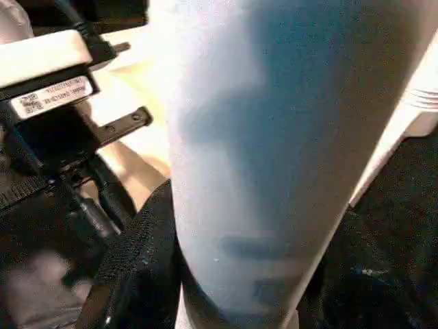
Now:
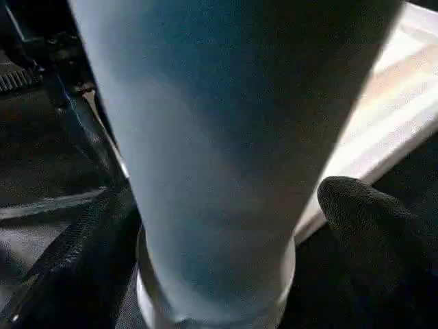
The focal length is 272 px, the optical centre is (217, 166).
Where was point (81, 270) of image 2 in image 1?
on the gripper
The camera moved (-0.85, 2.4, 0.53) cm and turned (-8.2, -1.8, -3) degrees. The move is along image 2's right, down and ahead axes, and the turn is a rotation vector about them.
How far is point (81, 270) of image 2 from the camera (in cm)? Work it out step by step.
Same point in image 1: it moves with the camera, so can't triangulate
Estimated depth ≈ 6.0 cm
